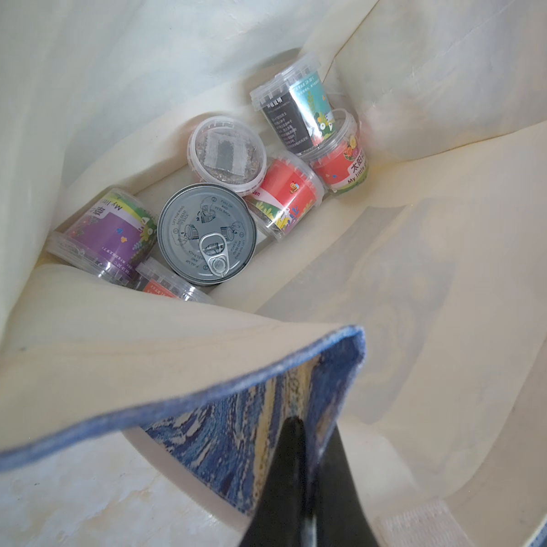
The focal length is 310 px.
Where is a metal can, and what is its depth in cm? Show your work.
Location: (207, 234)
Edge pixels: (163, 255), (249, 212)
Size in the image = √((249 - 163)² + (255 - 212)²) = 96 px
Actual size ≈ 7.2 cm
Depth = focal length · actual size / size in the image = 310 · 7.2 / 96 = 23.2 cm
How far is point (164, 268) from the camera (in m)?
0.230
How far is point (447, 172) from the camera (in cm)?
26.7
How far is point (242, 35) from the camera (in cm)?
22.2
